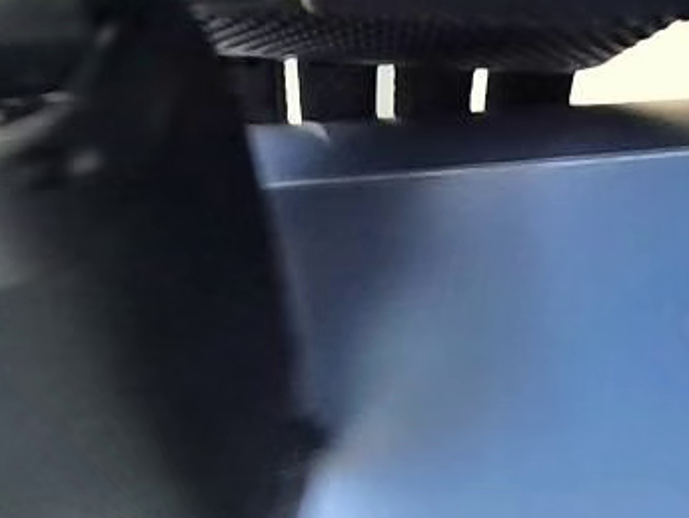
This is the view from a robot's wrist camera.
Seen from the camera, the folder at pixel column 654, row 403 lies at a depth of 3in.
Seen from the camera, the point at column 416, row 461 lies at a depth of 3in.
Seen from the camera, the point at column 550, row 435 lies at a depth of 3in.
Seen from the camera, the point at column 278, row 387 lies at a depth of 3in.
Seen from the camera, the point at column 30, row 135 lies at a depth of 2in.
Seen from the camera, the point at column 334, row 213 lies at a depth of 3in.
